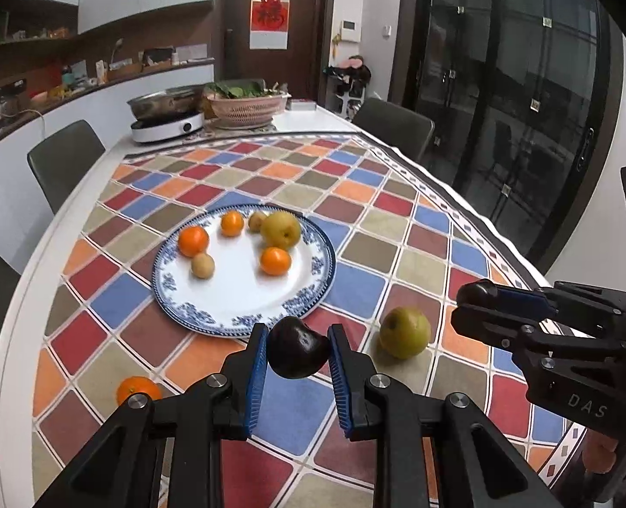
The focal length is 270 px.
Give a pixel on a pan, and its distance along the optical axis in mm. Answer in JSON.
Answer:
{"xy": [166, 104], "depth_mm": 581}

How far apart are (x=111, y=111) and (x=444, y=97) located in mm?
2247

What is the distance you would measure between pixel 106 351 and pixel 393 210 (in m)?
0.46

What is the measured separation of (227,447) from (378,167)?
0.59 meters

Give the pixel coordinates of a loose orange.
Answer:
(139, 389)

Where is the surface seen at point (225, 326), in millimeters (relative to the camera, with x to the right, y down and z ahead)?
(-81, 67, 232)

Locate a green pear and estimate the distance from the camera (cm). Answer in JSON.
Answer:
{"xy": [405, 332], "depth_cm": 21.2}

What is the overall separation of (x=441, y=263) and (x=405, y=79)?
183.8 cm

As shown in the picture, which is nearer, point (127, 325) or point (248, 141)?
point (127, 325)

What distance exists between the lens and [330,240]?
0.36m

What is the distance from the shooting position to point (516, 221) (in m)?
1.07

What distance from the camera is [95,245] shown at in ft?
1.02

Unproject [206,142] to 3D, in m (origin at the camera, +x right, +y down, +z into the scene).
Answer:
(-0.284, -0.306, 0.638)

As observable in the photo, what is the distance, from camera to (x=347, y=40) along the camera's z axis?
1.76 meters

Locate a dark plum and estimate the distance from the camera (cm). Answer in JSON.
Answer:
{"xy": [297, 353], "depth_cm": 10.6}

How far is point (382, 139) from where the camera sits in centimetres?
79.3

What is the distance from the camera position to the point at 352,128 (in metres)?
0.84

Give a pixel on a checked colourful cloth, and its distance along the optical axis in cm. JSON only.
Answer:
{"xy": [387, 212], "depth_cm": 43.1}

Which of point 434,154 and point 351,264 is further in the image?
point 434,154

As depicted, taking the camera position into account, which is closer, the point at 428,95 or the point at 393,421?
the point at 393,421

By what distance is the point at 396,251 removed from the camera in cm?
35.5

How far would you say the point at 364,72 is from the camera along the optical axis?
1.78 meters

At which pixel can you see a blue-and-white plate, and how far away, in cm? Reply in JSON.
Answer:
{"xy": [232, 303], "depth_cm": 26.2}
